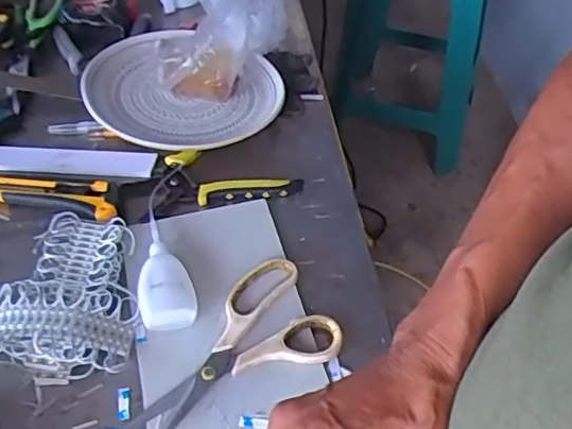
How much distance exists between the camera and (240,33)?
661mm

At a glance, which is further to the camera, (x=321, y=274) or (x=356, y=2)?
(x=356, y=2)

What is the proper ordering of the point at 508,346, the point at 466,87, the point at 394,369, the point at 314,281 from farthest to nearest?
the point at 466,87
the point at 314,281
the point at 394,369
the point at 508,346

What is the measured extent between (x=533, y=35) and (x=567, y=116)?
5.218ft

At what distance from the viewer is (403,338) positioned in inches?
13.24

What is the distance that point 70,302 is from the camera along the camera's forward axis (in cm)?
49.3

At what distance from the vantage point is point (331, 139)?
2.184 feet

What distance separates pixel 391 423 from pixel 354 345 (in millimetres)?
221

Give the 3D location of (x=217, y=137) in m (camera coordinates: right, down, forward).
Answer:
(-0.069, -0.078, 0.627)

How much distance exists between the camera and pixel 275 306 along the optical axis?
20.22 inches

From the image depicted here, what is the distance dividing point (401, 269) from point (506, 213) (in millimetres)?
1123

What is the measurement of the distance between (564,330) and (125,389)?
338 millimetres

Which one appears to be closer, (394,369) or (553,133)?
(394,369)

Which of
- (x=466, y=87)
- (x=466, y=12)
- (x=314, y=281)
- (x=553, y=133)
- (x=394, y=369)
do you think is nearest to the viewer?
(x=394, y=369)

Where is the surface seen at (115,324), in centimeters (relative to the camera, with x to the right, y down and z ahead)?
(-13.5, 8.7, 49.2)

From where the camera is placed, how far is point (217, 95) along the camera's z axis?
66.9 cm

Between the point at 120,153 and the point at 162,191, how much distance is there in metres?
0.074

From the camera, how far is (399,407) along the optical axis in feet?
0.947

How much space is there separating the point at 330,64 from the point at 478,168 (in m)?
0.534

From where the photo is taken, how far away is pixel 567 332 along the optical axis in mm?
245

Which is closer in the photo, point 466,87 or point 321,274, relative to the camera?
point 321,274

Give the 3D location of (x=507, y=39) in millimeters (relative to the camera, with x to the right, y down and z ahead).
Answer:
(639, -503, 1765)

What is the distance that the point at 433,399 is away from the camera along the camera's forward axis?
29.2 centimetres
